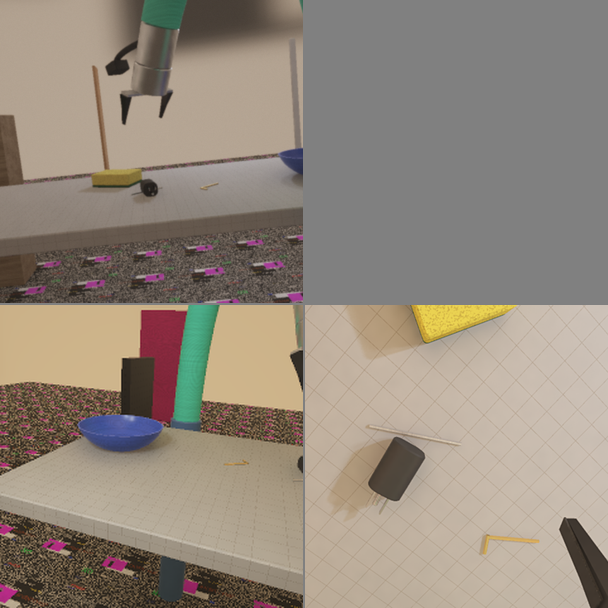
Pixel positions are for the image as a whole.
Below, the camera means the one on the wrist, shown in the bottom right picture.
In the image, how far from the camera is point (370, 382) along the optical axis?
0.254 meters

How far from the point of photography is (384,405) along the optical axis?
0.852 ft

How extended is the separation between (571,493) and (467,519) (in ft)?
0.336

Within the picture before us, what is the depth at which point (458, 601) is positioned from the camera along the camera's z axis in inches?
12.48

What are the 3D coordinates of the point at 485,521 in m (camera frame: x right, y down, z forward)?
(0.027, 0.062, 0.299)

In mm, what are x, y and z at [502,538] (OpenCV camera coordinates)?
(44, 80, 302)

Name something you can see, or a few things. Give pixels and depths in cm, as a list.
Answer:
- hex key (506,538): 30.3 cm
- charger (395,471): 24.4 cm

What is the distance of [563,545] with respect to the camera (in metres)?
0.318

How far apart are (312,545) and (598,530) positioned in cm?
27.8

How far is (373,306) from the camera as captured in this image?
0.240m

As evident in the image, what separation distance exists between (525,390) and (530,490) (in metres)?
0.094

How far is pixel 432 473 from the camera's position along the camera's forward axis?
0.919 feet

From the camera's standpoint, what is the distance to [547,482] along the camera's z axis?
29.8 centimetres

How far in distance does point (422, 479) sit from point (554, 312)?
0.588 feet

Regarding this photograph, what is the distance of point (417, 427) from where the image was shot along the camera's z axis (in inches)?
10.55
